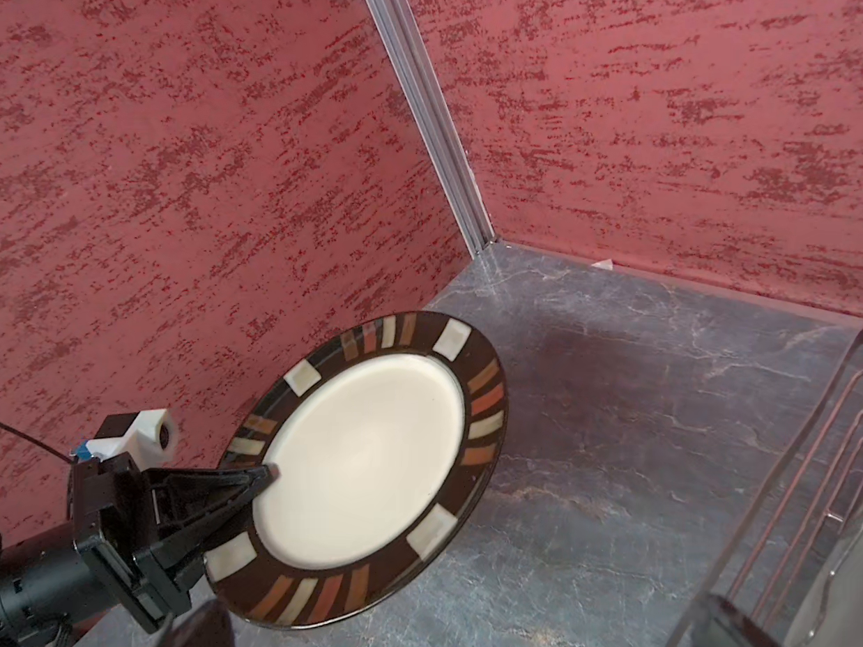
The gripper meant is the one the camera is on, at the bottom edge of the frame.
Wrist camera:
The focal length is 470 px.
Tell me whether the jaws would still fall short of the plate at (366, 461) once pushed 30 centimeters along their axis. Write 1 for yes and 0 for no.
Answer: 0
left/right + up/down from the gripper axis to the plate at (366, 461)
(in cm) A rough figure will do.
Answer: left 6 centimeters, then down 12 centimeters
